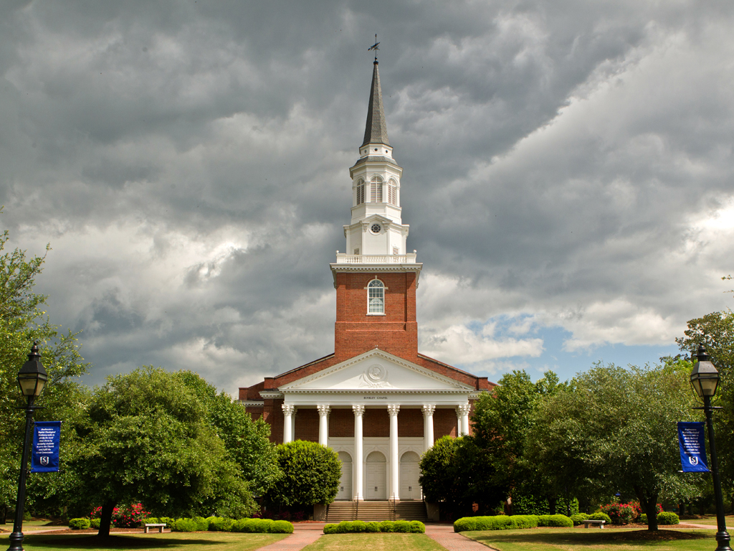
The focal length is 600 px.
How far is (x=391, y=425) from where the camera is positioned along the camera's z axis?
153 feet

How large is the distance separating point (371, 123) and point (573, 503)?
1415 inches

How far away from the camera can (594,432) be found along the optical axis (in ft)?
80.6

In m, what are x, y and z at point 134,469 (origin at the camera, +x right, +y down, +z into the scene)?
(-8.68, 7.24, 22.56)

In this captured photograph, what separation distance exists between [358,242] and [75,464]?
112ft

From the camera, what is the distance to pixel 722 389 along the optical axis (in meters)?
21.9

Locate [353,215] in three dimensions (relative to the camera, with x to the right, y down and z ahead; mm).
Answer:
(-1262, -5406, 54594)

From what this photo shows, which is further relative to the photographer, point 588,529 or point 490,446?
point 490,446

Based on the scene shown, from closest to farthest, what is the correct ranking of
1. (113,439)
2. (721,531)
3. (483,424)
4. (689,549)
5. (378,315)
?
(721,531), (689,549), (113,439), (483,424), (378,315)

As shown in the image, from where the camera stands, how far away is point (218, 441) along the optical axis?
88.8 ft

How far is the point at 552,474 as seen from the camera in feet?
87.5

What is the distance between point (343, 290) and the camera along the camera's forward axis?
51.9 m

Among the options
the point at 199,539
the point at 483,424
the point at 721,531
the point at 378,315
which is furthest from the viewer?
the point at 378,315

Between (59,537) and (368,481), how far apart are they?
26.2 metres

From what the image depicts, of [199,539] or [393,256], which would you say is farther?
[393,256]

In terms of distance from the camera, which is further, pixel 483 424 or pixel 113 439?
pixel 483 424

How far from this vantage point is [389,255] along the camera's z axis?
172 feet

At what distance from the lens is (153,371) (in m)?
25.9

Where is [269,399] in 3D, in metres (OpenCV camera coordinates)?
(-8.03, 10.28, 49.97)

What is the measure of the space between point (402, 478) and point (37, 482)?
31.9m

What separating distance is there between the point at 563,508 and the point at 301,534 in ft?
57.9

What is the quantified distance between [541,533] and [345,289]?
2805 cm

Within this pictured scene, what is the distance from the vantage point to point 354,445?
161 feet
